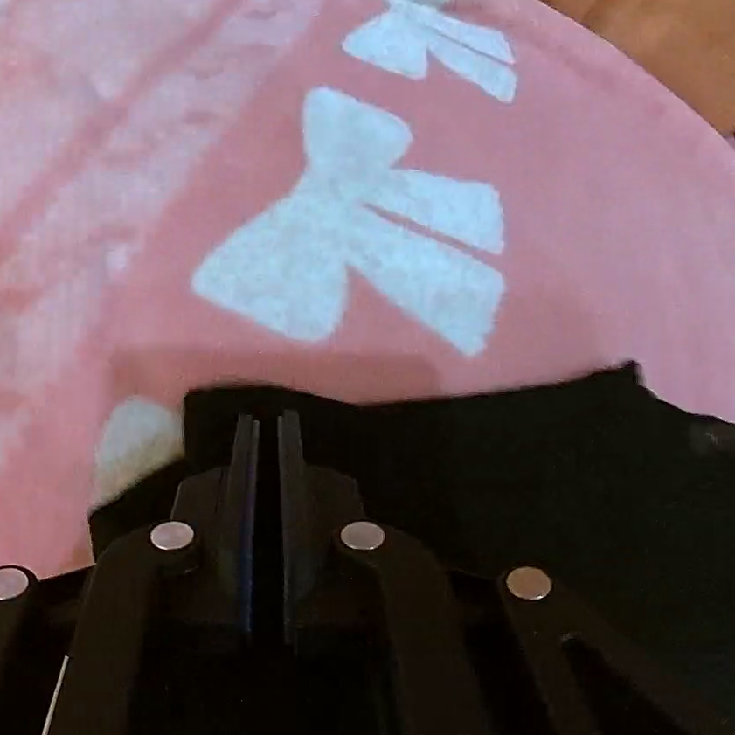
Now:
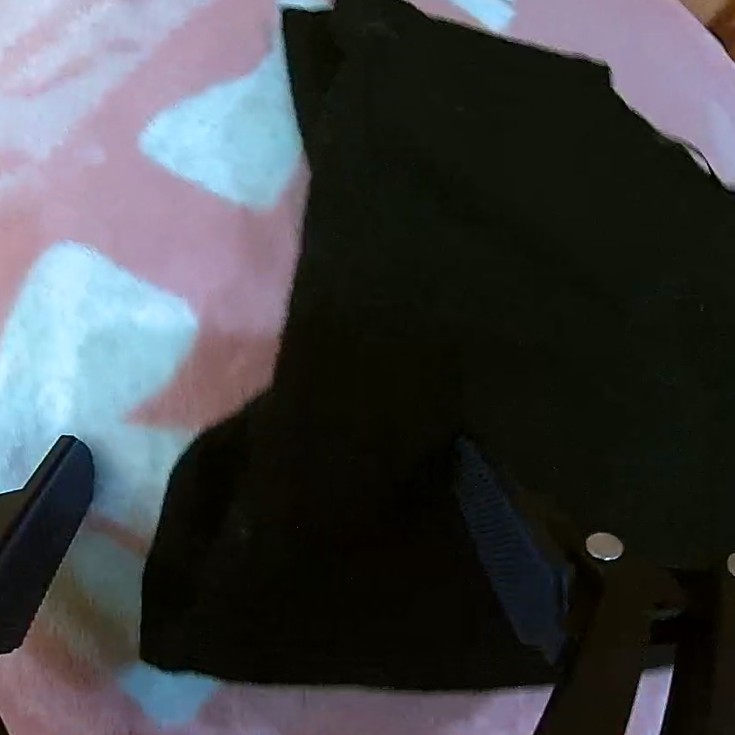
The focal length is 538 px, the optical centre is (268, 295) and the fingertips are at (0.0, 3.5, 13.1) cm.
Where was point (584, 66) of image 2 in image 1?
[601, 379]
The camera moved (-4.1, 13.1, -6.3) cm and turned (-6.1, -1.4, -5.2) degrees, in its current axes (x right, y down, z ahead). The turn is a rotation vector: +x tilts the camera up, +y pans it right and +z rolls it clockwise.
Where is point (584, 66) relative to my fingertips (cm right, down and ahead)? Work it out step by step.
Same point in image 1: (601, 379)
Lens distortion: too large to triangulate
Depth ≈ 20.6 cm
Right of the camera ≈ 15.0 cm
Down from the camera ≈ -10.9 cm
From the fingertips = (right, down, depth) - fingertips = (15.0, -10.9, 20.6) - (0.0, 3.5, 13.1) = (15.0, -14.4, 7.5) cm
Between the fingers? no
